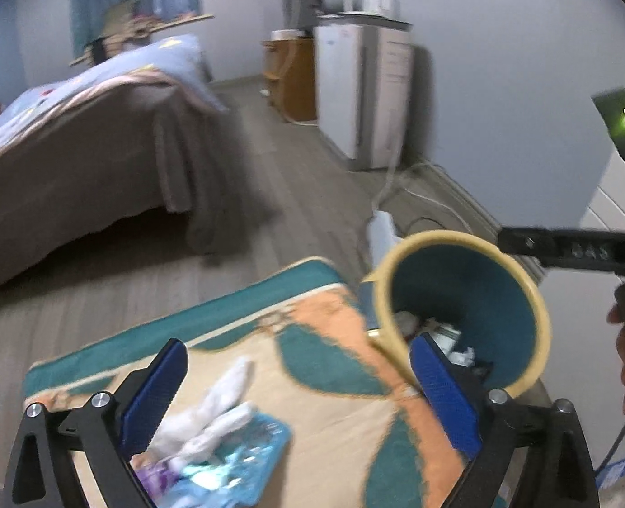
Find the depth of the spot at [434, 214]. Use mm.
854
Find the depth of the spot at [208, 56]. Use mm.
2236
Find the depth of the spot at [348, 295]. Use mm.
348
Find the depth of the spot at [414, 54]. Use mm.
802
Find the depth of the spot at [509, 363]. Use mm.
313
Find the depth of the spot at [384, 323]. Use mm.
281
